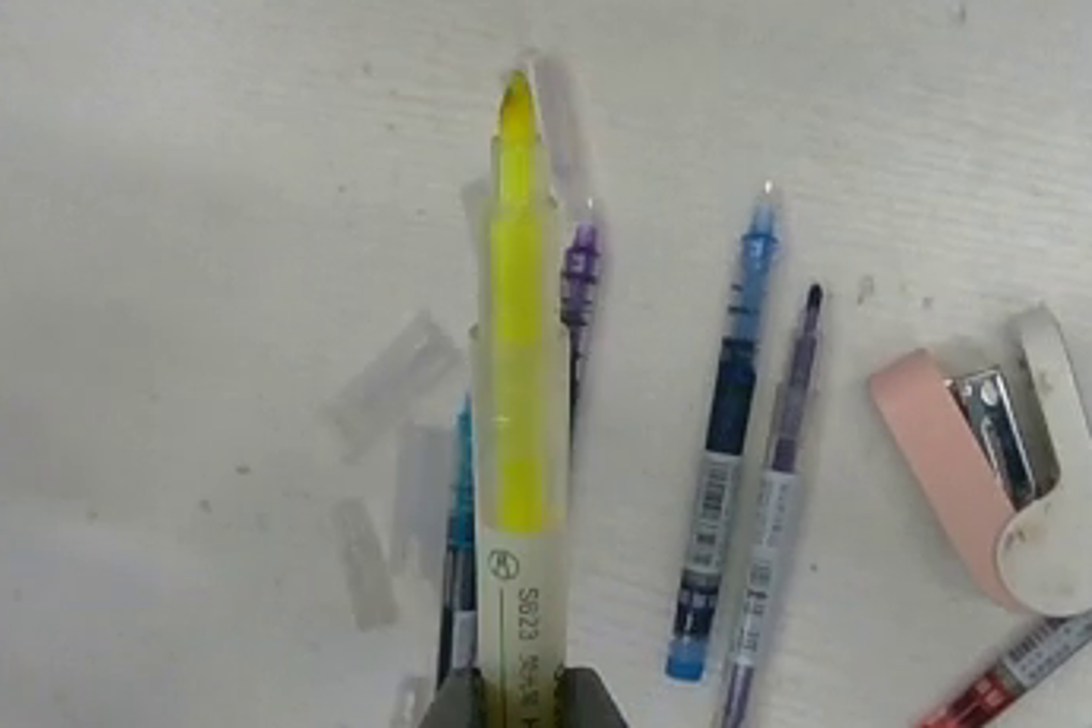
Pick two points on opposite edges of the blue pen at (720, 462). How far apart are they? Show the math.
Physical span ≈ 12.2 cm
Opposite edges: (684, 680), (768, 184)
Apparent span = sqrt((768 - 684)^2 + (680 - 184)^2) = 503 px
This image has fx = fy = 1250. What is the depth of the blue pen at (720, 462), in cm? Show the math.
Distance = focal length * physical span / apparent span = 1250 * 12.2 / 503 = 30.3 cm
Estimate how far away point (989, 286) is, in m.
0.288
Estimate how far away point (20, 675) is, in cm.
36.9
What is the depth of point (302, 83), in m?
0.325
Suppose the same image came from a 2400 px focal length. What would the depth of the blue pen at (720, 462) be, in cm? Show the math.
Distance = focal length * physical span / apparent span = 2400 * 12.2 / 503 = 58.2 cm
